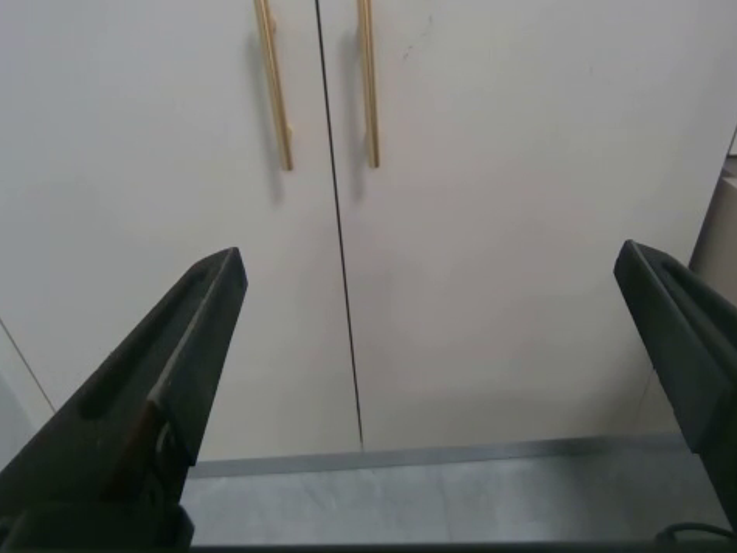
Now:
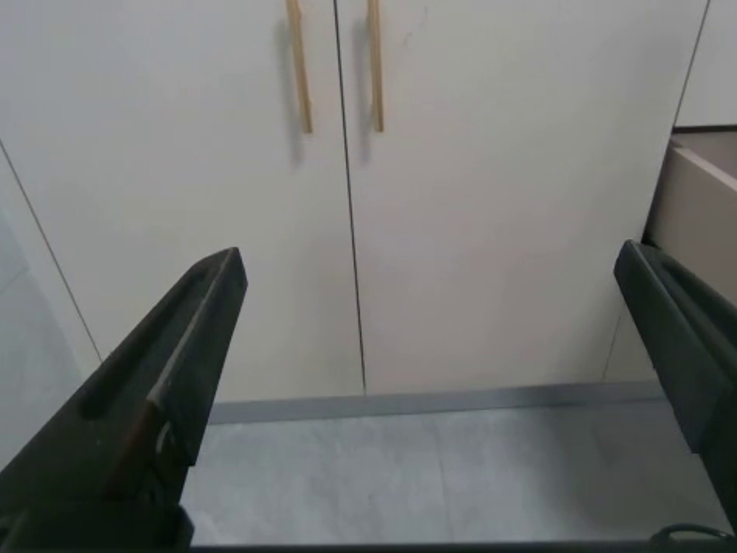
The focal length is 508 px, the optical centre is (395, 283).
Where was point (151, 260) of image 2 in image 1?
[108, 312]
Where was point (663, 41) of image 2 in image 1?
[723, 53]
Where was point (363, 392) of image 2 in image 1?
[360, 447]
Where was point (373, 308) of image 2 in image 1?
[370, 360]
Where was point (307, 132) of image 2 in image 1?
[287, 165]
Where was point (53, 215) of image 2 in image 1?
out of view
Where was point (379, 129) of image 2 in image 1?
[374, 165]
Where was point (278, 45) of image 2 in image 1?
[248, 63]
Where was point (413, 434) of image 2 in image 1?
[417, 488]
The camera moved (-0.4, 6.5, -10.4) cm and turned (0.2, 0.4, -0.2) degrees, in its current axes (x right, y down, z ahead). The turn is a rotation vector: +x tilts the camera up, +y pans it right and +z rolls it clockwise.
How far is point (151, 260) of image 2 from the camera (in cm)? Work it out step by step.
Same point in image 1: (108, 312)
Lens distortion: small
With the camera's turn undone = (108, 312) rotated by (-0.2, -0.4, 0.2) degrees = (103, 313)
Disparity in y = 313 - 260 = 53 px
Pixels from centre = 313 - 283 = 30 px
Depth = (focal length * move down - pixels from centre * move ahead) / disparity = (508 * 6.5 - 30 * (-10.4)) / 53 = (3302 - (-312)) / 53 = 3614 / 53 = 68.2 cm
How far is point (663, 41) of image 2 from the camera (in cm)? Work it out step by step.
Same point in image 1: (723, 53)
Lens distortion: small
With the camera's turn undone = (723, 53) rotated by (-0.2, -0.4, 0.2) degrees = (718, 57)
Disparity in x = 718 - 663 = 55 px
Pixels from centre = 718 - 395 = 323 px
Depth = (focal length * move right - pixels from centre * move ahead) / disparity = (508 * (-0.4) - 323 * (-10.4)) / 55 = (-203.2 - (-3359.2)) / 55 = 3156 / 55 = 57.4 cm
